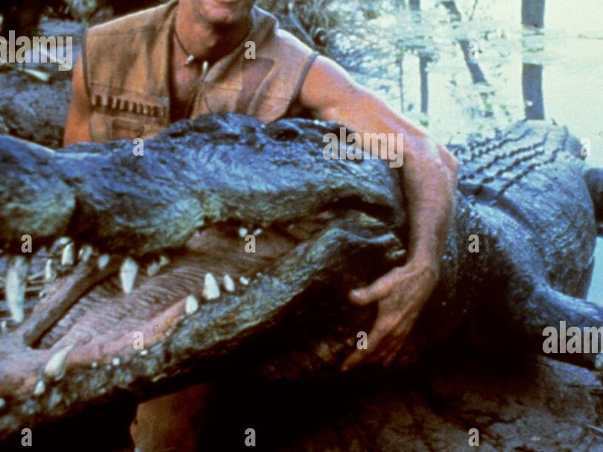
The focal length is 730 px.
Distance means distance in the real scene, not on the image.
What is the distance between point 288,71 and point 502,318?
1292 mm

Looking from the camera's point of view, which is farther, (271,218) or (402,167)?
(402,167)

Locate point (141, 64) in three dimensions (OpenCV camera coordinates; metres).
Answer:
(-0.63, -0.64, 2.93)

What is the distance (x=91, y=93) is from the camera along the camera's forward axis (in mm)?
2984

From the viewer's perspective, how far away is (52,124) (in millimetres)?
5304

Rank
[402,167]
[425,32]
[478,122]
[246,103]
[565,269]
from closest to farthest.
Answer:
[402,167]
[246,103]
[565,269]
[478,122]
[425,32]

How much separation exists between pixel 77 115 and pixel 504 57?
6.57 meters

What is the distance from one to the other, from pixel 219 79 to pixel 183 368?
1.44 metres

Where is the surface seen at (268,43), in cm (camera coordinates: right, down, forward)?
(-13, -75, 298)

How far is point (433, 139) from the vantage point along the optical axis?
2.63 meters

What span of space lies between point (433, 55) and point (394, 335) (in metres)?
6.97

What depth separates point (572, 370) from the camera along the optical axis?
3060mm

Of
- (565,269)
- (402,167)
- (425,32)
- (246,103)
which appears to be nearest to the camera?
(402,167)

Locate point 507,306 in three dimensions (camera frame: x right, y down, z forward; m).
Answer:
(0.80, 0.32, 2.84)

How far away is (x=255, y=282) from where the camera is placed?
6.14 ft

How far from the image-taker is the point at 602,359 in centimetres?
273

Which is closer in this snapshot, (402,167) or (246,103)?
(402,167)

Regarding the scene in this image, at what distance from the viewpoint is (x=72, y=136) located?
122 inches

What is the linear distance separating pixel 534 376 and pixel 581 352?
0.76 feet

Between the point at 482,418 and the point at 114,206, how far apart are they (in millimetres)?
1593

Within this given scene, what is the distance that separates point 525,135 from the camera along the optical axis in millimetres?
5006

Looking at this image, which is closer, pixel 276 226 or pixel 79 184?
pixel 79 184

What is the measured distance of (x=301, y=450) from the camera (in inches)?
96.1
